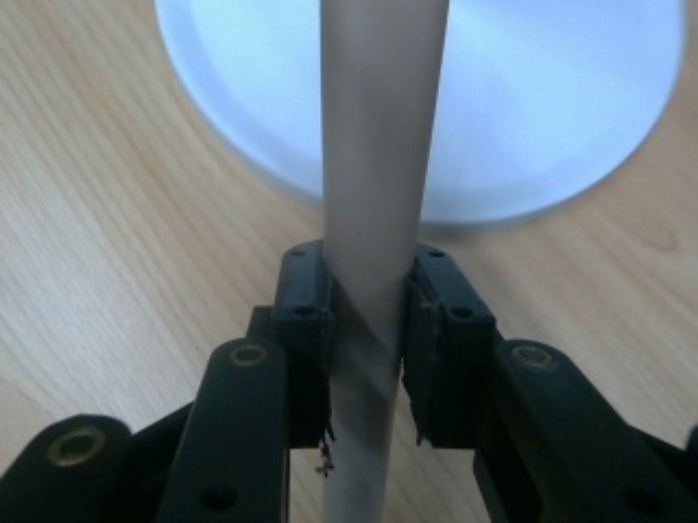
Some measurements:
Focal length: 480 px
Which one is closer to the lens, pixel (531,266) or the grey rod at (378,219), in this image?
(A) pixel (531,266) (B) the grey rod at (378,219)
B
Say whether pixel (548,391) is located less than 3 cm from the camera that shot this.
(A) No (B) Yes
A
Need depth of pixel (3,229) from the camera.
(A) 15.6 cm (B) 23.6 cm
A
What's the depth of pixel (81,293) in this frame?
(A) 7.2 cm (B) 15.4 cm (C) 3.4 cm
B
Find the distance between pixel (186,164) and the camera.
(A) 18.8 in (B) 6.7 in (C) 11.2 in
B
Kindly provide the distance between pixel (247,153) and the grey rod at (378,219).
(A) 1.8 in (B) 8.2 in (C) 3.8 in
C
